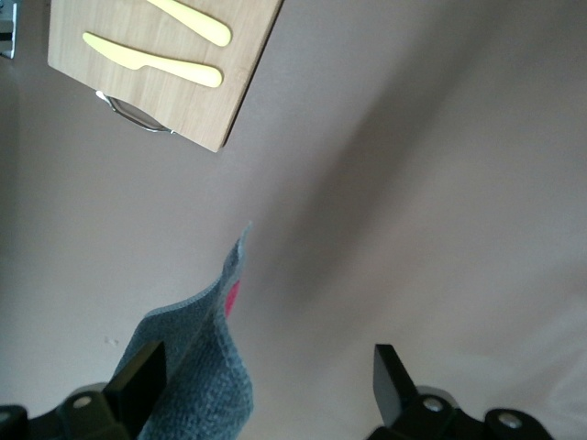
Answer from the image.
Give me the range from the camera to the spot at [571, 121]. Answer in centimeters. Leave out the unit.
38.8
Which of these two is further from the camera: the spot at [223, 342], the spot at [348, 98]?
spot at [348, 98]
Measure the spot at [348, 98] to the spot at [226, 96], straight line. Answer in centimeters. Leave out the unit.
14.6
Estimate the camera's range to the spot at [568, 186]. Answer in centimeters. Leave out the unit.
42.1
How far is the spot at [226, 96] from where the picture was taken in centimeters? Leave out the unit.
42.5
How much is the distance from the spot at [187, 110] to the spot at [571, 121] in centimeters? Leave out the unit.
44.4
